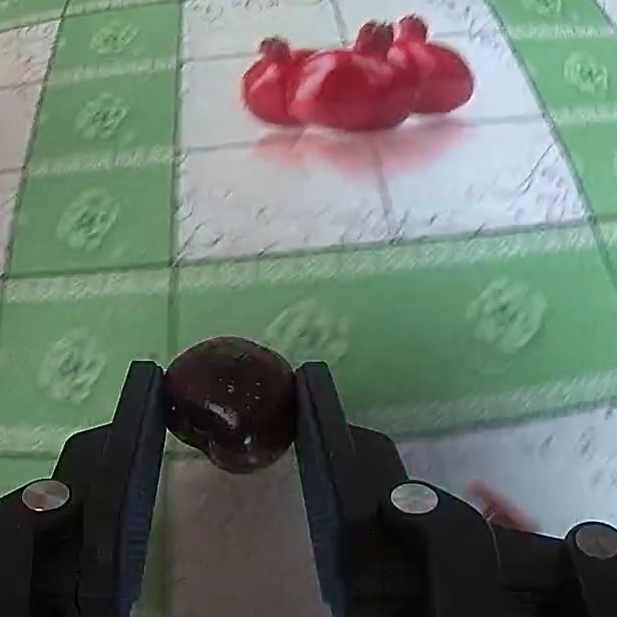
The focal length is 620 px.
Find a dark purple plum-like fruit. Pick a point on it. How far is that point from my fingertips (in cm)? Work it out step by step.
Where the fingertips would meet: at (226, 389), depth ≈ 12.9 cm
Dark purple plum-like fruit: at (229, 404), depth ≈ 10.7 cm
Forward = object depth - fingertip depth = 10.7 - 12.9 = -2.2 cm
Right of the fingertips ≈ 0.0 cm
Down from the fingertips ≈ -0.3 cm
Total distance = √(forward² + right² + down²) = √((-2.2)² + 0.0² + (-0.3)²) = 2.2 cm
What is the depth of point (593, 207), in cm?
17.5
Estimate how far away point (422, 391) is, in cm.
15.3
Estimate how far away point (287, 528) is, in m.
0.137
